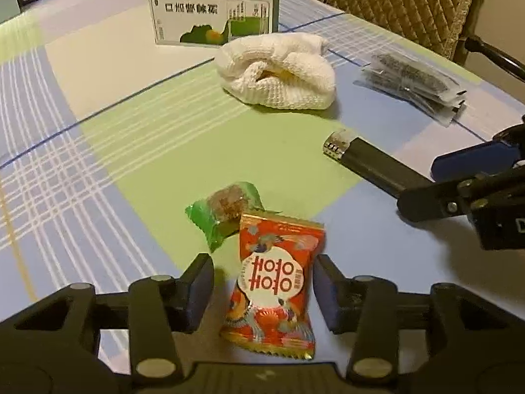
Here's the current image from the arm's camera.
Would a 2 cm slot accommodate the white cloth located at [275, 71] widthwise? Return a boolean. False
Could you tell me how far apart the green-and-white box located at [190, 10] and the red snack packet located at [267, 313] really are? 26.6 cm
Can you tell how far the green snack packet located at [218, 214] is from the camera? 18.6 cm
